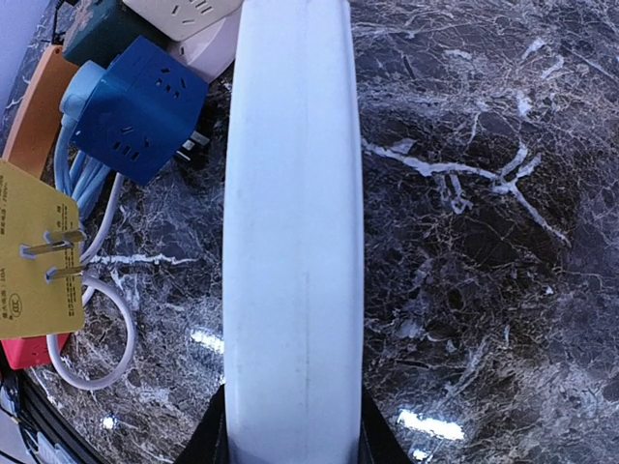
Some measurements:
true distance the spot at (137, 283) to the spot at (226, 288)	196 millimetres
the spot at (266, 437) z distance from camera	62 millimetres
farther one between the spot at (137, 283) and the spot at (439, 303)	the spot at (137, 283)
